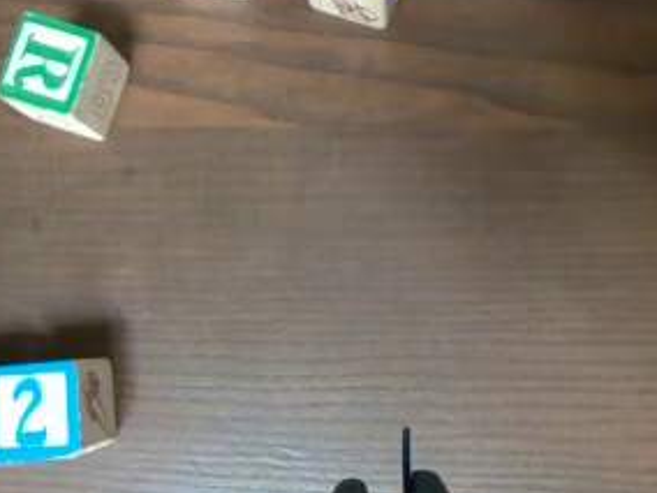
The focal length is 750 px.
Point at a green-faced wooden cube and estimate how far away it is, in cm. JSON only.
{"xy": [63, 77], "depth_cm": 24.3}
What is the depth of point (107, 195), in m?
0.270
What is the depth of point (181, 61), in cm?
27.5
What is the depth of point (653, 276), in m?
0.262
